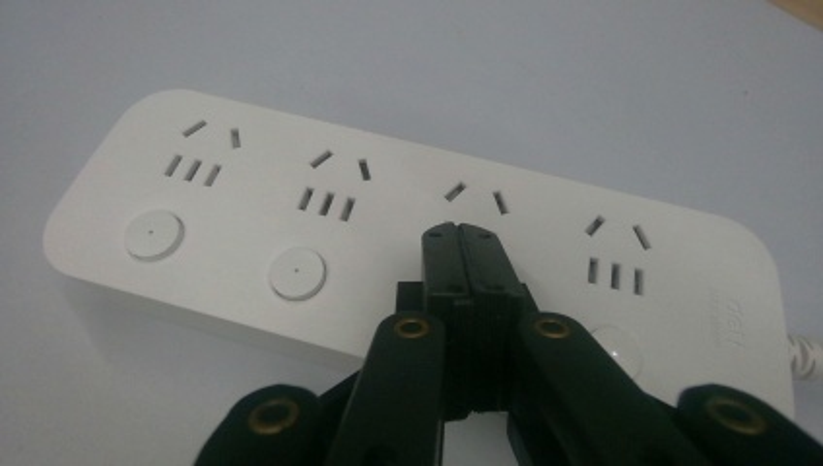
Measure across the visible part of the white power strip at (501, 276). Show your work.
Actual span ≈ 20.0 cm
Opposite edges: (78, 177), (785, 343)
Apparent span = sqrt((785 - 78)^2 + (343 - 177)^2) = 726 px
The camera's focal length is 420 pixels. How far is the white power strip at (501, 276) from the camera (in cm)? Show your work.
Distance from the camera = focal length * actual span / apparent span = 420 * 20.0 / 726 = 11.6 cm
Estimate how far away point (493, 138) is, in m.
0.174
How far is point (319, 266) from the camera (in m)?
0.112
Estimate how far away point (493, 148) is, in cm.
17.2
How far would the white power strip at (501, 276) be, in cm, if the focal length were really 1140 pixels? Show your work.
Distance from the camera = focal length * actual span / apparent span = 1140 * 20.0 / 726 = 31.4 cm
